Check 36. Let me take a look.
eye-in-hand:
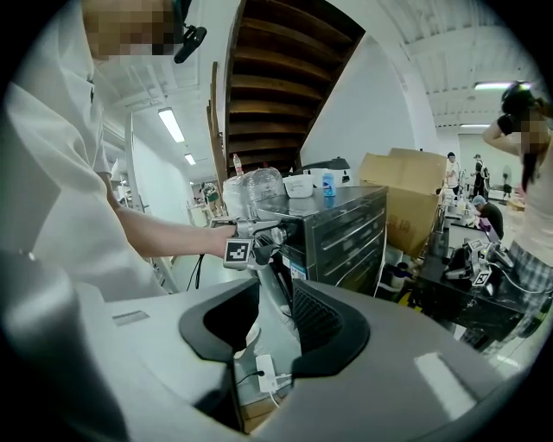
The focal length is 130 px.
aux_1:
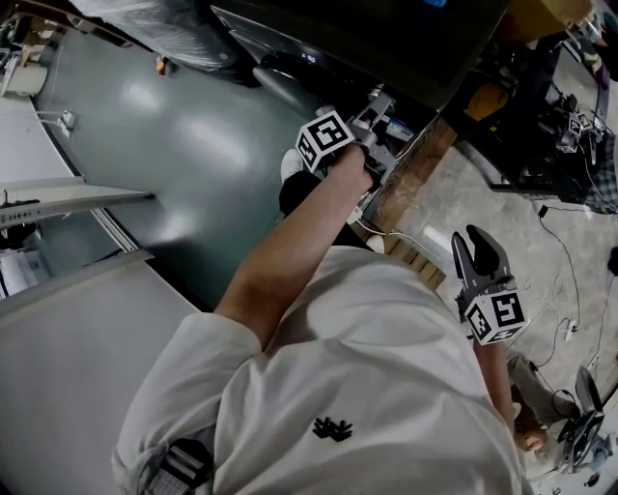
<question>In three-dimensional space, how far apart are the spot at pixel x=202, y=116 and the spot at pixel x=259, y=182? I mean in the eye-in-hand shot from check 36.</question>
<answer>7.6 ft</answer>
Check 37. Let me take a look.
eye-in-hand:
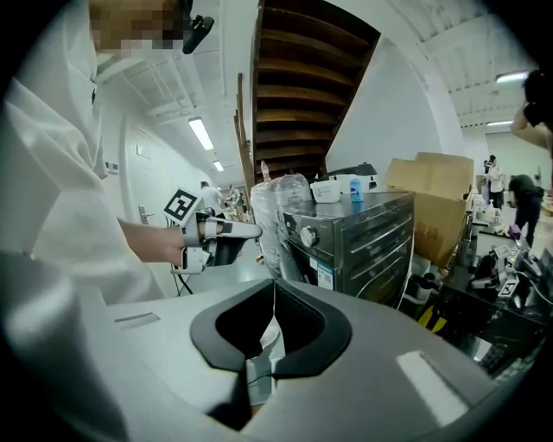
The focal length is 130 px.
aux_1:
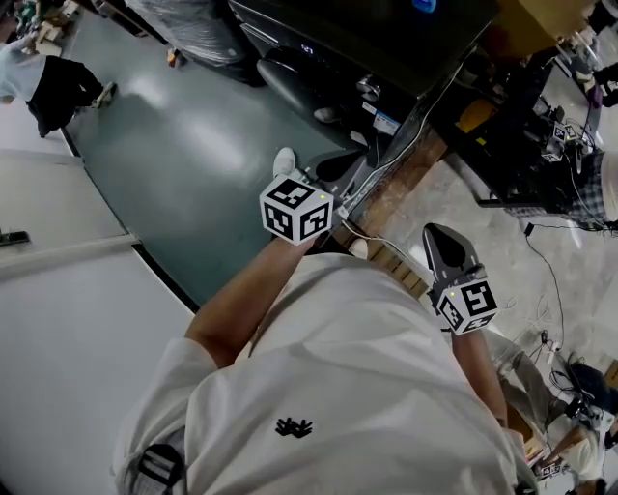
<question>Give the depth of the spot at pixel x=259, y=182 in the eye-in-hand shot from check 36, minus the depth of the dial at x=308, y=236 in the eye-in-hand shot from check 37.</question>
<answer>2.4 ft</answer>
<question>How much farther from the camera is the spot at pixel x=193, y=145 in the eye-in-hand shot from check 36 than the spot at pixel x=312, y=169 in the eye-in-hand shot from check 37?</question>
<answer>2.3 ft</answer>
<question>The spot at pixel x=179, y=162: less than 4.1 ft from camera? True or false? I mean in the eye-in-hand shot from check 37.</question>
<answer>false</answer>
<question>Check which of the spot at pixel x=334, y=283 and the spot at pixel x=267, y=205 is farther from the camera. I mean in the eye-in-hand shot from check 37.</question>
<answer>the spot at pixel x=267, y=205</answer>
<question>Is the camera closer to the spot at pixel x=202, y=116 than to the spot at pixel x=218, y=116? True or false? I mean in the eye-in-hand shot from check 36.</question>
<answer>false</answer>
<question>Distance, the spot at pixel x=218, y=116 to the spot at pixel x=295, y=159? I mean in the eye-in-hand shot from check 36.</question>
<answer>4.9 ft</answer>
